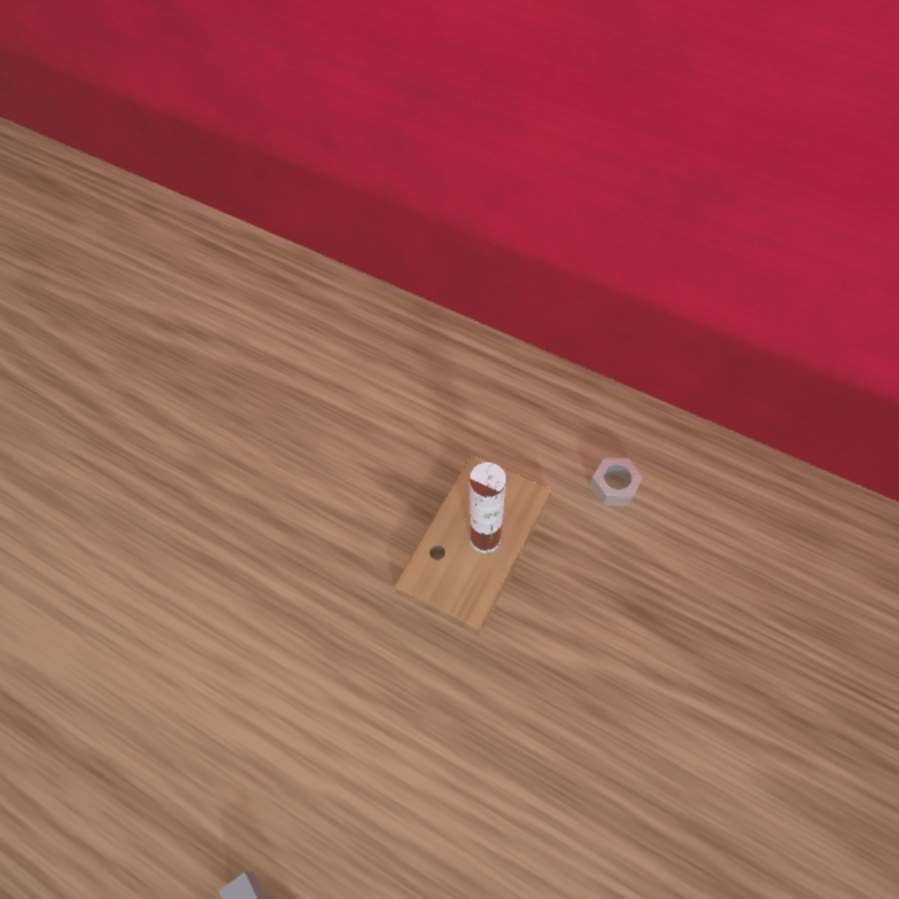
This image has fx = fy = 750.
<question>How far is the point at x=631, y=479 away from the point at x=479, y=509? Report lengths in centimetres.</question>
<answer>9</answer>
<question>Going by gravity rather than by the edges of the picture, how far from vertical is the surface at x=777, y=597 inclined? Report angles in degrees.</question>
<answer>90</answer>
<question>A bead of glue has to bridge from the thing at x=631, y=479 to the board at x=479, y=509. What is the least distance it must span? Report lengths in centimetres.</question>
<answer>2</answer>
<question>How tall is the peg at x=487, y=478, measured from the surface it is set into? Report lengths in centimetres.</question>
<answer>6</answer>
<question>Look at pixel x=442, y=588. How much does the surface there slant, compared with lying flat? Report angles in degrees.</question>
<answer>0</answer>
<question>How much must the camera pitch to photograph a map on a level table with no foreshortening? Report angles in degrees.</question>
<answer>30</answer>
